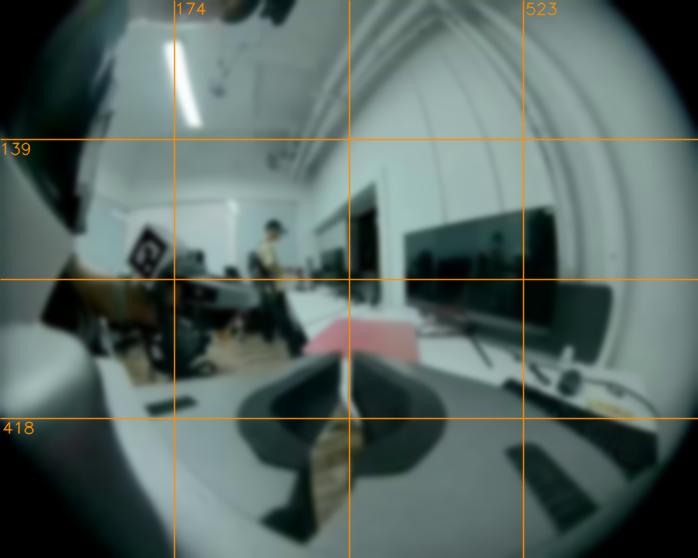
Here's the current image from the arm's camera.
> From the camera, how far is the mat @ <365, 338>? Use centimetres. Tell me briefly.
I'd estimate 70 centimetres.
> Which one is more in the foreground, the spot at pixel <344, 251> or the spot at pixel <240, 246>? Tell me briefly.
That's the spot at pixel <344, 251>.
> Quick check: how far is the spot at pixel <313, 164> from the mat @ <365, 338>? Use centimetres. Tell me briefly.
It comes to 361 centimetres.
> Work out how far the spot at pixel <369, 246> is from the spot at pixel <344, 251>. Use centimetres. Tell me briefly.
That's roughly 80 centimetres.
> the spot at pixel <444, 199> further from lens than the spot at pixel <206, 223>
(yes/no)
No.
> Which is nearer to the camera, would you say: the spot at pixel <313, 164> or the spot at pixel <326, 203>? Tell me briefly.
Looks like the spot at pixel <326, 203>.
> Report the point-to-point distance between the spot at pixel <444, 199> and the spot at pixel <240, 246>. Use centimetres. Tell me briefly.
I get 314 centimetres.
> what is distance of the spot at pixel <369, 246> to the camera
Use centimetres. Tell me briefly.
205 centimetres, roughly.
